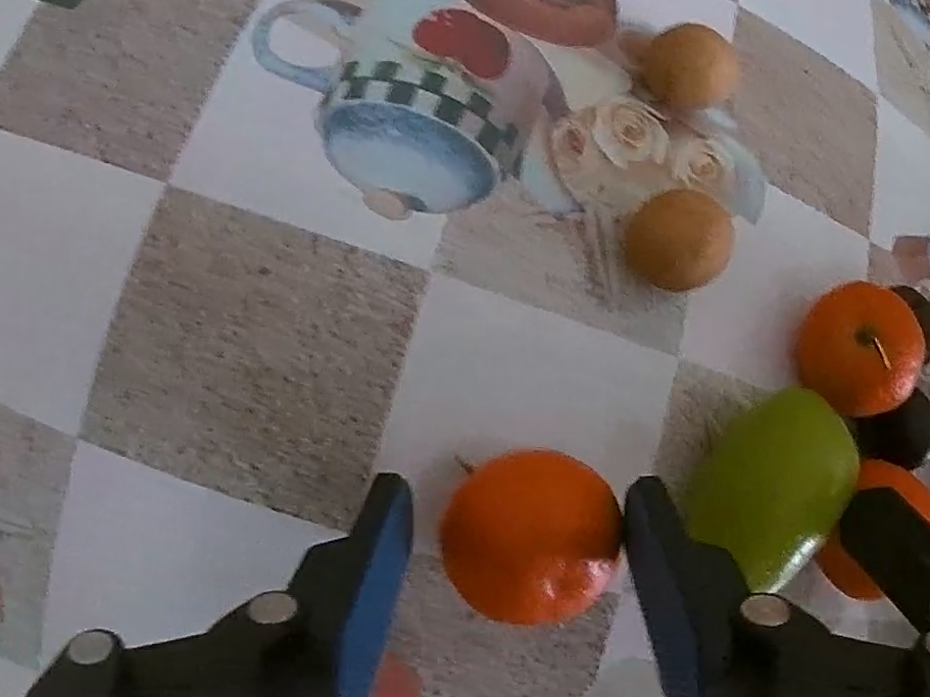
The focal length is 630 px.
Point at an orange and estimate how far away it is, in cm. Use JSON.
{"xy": [531, 536], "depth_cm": 10.7}
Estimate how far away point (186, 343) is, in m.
0.12
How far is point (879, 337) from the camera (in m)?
0.14
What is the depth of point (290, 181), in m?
0.13
